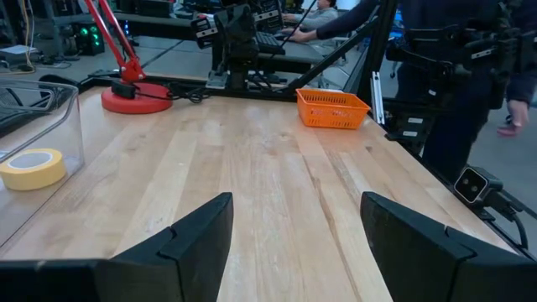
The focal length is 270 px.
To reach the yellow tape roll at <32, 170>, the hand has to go left.
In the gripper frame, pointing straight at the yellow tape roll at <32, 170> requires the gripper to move down.
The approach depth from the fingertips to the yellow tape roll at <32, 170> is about 19.8 centimeters.
